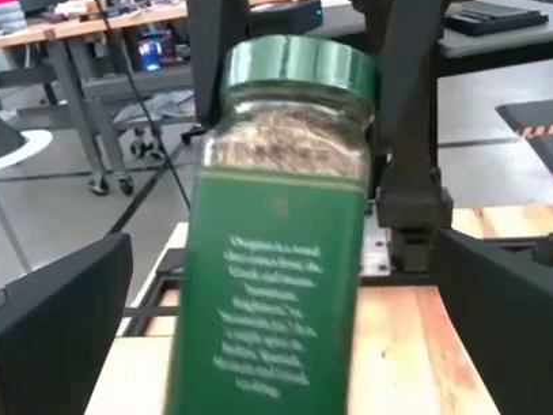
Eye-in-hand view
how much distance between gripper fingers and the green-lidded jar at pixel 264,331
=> 2.3 cm
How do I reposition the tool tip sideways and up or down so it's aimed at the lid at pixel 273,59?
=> Left: 0.4 cm and up: 4.5 cm
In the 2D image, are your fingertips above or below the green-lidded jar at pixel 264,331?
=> Above
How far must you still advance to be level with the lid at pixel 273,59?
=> 1.6 cm
